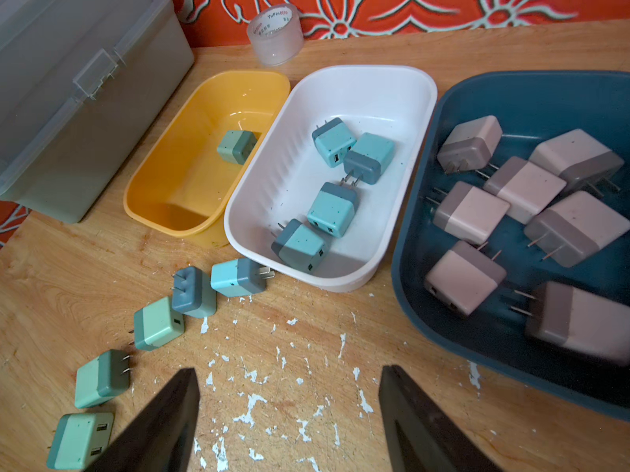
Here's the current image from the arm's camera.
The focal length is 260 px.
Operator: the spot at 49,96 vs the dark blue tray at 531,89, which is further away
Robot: The spot at 49,96
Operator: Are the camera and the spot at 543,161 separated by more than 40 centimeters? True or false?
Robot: False
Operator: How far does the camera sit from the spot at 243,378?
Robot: 25.5 centimeters
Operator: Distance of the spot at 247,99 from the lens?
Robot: 40.7 centimeters
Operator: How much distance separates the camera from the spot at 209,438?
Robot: 23.9 centimeters
